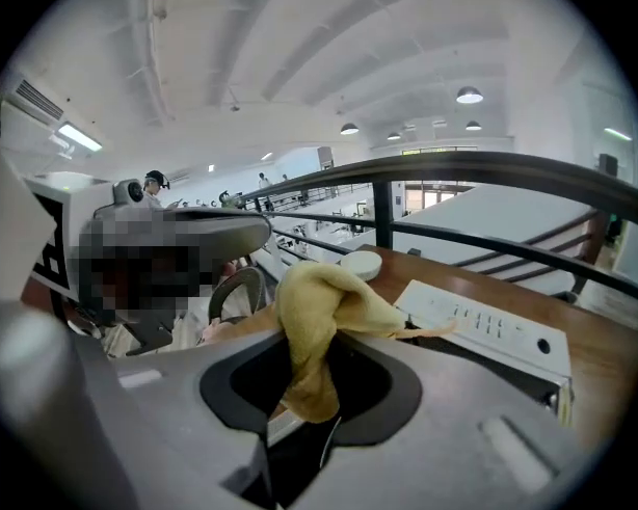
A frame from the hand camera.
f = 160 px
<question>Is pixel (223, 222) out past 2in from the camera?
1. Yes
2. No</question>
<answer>1</answer>
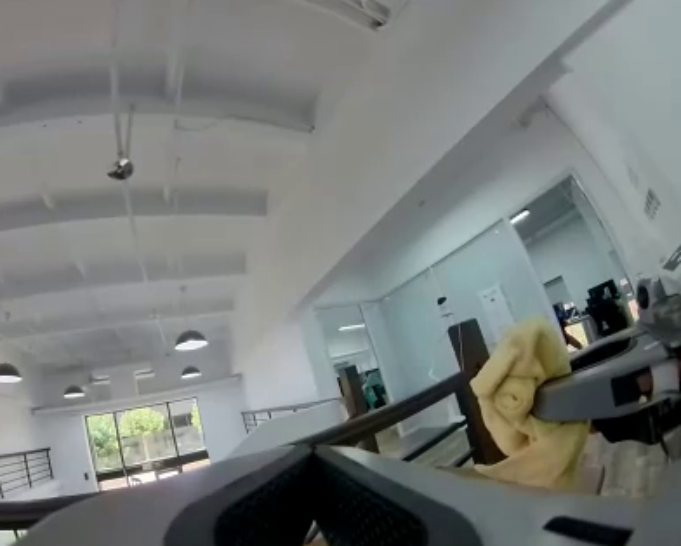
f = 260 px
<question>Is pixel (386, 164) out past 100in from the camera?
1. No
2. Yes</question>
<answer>1</answer>
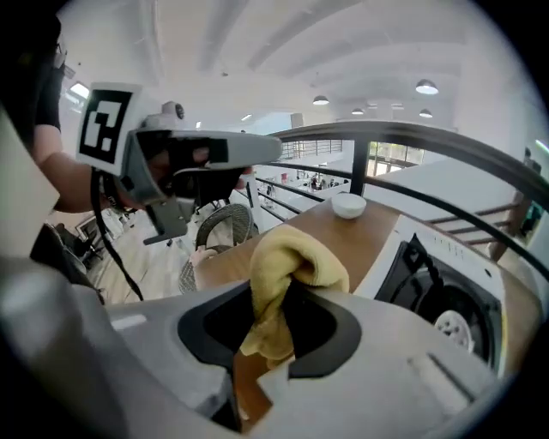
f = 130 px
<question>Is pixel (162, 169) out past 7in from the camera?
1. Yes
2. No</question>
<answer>2</answer>
